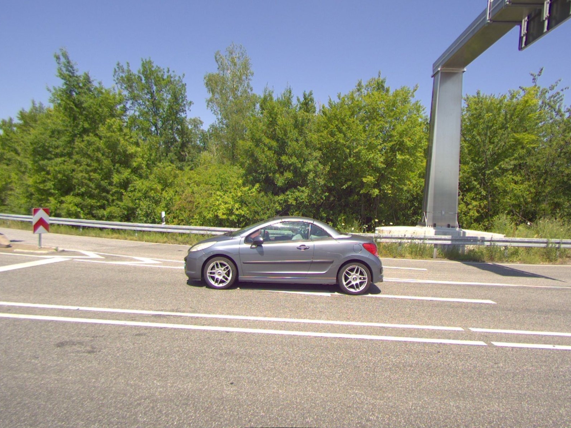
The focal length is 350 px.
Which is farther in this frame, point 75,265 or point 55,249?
point 55,249

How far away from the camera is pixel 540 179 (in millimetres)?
20114

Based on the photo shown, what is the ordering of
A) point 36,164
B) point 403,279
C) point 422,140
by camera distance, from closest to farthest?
point 403,279, point 422,140, point 36,164

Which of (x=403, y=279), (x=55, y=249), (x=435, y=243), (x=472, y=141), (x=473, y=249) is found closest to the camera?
(x=403, y=279)

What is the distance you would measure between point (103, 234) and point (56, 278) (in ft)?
35.9

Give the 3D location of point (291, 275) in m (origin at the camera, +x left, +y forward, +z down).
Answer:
(-0.11, 6.53, 1.09)

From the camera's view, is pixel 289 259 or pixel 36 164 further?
pixel 36 164

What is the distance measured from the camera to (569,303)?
6370 millimetres

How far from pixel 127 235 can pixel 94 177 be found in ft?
15.7

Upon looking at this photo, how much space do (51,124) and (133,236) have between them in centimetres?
1191

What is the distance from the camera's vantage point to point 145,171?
63.9ft

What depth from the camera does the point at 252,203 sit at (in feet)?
52.0

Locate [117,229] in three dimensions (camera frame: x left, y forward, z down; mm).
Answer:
(8415, 17535, 751)

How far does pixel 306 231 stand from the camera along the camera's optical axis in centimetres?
678

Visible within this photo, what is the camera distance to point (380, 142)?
1689cm

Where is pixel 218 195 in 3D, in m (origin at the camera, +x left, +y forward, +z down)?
(3.50, 18.35, -0.92)

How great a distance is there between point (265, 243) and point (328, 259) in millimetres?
1194

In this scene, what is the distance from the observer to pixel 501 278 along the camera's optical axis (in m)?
9.10

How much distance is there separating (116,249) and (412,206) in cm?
1732

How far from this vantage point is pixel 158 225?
1589 cm

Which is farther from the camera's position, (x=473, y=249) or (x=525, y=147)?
(x=525, y=147)

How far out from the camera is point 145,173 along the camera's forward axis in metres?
19.5

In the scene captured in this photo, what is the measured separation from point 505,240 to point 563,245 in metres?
4.51
